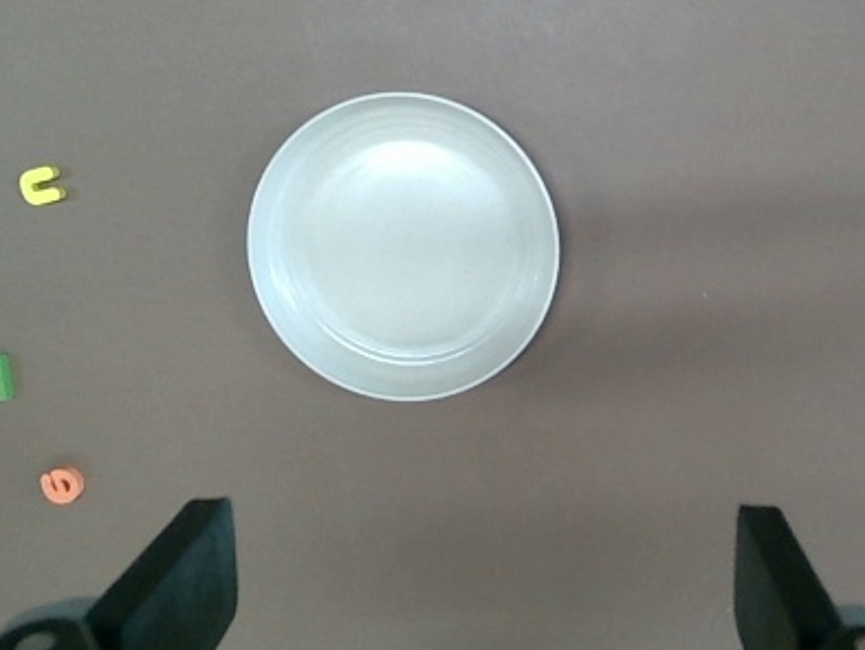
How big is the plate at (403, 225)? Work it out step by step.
Actual size ≈ 19.8 cm
Edge pixels: (293, 136), (514, 357)
Apparent size = √((514 - 293)² + (357 - 136)²) = 313 px
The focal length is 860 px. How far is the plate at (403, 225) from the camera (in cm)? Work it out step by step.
Depth = focal length · actual size / apparent size = 860 · 19.8 / 313 = 54.4 cm
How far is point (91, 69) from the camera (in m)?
0.555
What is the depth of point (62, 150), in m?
0.563
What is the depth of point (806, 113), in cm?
54.3
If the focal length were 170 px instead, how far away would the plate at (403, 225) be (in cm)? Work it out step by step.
Depth = focal length · actual size / apparent size = 170 · 19.8 / 313 = 10.8 cm
